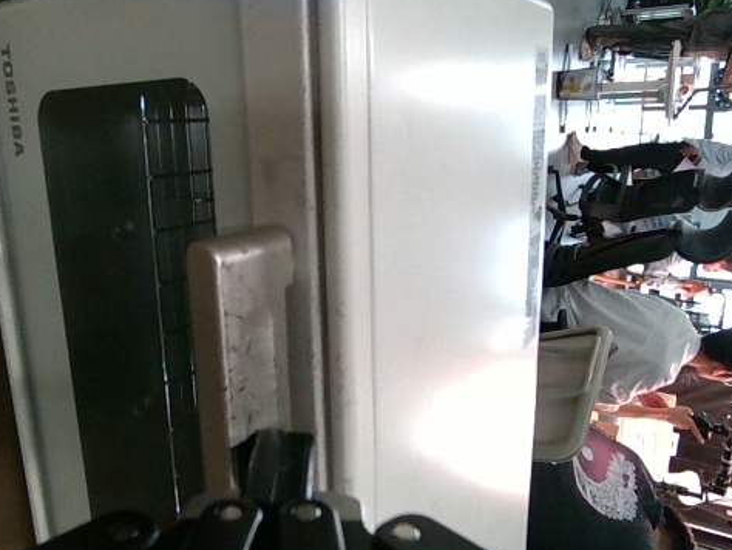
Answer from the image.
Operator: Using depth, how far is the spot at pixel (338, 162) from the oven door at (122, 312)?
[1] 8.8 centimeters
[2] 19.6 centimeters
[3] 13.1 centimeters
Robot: 3
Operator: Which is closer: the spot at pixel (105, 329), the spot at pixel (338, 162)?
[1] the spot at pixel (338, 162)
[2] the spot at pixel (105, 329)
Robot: 1
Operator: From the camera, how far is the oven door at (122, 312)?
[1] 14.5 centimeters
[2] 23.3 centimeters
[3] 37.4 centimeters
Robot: 2
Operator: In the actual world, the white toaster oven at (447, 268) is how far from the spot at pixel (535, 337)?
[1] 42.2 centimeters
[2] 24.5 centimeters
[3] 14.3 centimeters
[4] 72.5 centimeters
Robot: 3
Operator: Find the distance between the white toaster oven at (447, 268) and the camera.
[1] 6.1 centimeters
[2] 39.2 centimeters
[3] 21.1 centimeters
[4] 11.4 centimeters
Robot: 3
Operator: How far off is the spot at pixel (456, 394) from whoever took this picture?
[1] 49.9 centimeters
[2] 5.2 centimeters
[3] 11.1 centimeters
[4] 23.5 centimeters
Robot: 4
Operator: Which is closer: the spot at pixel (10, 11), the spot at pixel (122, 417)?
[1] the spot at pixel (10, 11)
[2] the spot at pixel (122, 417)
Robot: 1
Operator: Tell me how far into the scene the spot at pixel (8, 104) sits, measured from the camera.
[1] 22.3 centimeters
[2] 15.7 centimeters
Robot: 1
